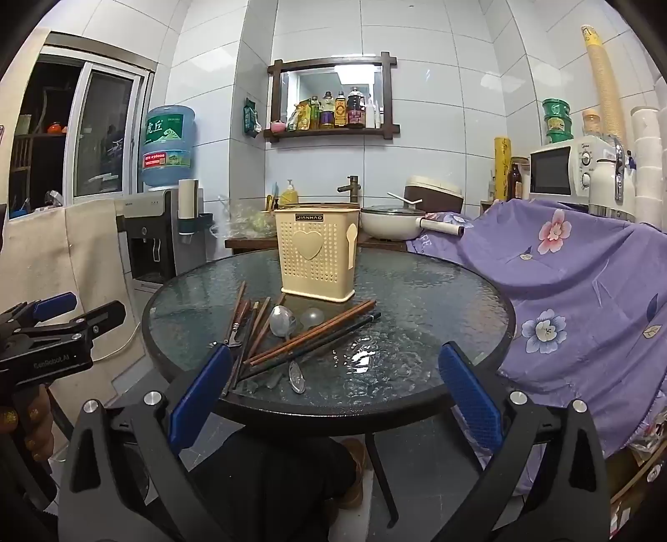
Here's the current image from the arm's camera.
Camera distance of the surface at x=294, y=351?
A: 52.6 inches
B: 11.3 inches
C: 31.5 inches
D: 18.9 inches
B
Between the surface at x=475, y=379 and the surface at x=497, y=108, how far is it?
A: 68.0 inches
B: 26.6 inches
C: 42.6 inches
A
What distance separates the surface at x=284, y=195 from the camera?
A: 30.6 inches
B: 54.8 inches
C: 17.1 inches
D: 98.2 inches
B
Camera distance of the surface at x=499, y=360?
A: 1.1 inches
B: 4.8 inches
C: 10.2 inches
D: 2.3 inches
C
Out of the surface at x=497, y=108 and the surface at x=364, y=392, which is closer in?
A: the surface at x=497, y=108
B: the surface at x=364, y=392
B
Is the surface at x=475, y=379 less than 1 inch away from where the picture was taken?
A: No
B: Yes
A
If I'm looking through this camera, how far away is the surface at x=429, y=250?
A: 73.8 inches
B: 37.3 inches
B
